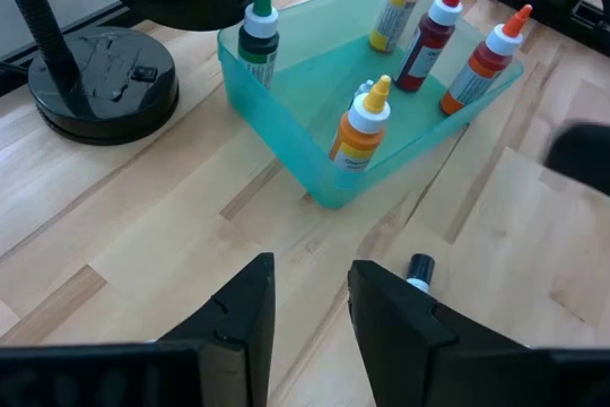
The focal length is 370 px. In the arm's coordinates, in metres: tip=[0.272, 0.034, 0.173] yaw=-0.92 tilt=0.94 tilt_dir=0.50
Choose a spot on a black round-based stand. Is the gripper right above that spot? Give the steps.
Black round-based stand: pixel (104, 83)
Spot straight below the gripper: (248, 369)
Error right in the image: about -0.142 m
Error up in the image: about 0.223 m
Image right, in the arm's axes = (cos(yaw), sin(yaw)) = (cos(-0.92), sin(-0.92)) = (0.606, -0.796)
Image up, in the arm's axes = (-sin(yaw), cos(yaw)) = (0.796, 0.606)
Move = error right * image right + error up * image up = -0.142 * (0.606, -0.796) + 0.223 * (0.796, 0.606) = (0.091, 0.248) m
Target = tip + move = (0.272, 0.034) + (0.091, 0.248) = (0.363, 0.282) m
Distance to move = sqrt(0.091^2 + 0.248^2) = 0.264 m
Lined up (within 0.02 m)? 0.264 >= 0.02, so no
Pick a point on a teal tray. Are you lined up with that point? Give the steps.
Teal tray: pixel (316, 102)
Spot straight below the gripper: (248, 369)
Error right in the image: about 0.056 m
Error up in the image: about 0.257 m
Image right, in the arm's axes = (cos(yaw), sin(yaw)) = (cos(-0.92), sin(-0.92)) = (0.606, -0.796)
Image up, in the arm's axes = (-sin(yaw), cos(yaw)) = (0.796, 0.606)
Move = error right * image right + error up * image up = 0.056 * (0.606, -0.796) + 0.257 * (0.796, 0.606) = (0.239, 0.111) m
Target = tip + move = (0.272, 0.034) + (0.239, 0.111) = (0.511, 0.145) m
Distance to move = sqrt(0.239^2 + 0.111^2) = 0.264 m
Lined up (within 0.02 m)? 0.264 >= 0.02, so no
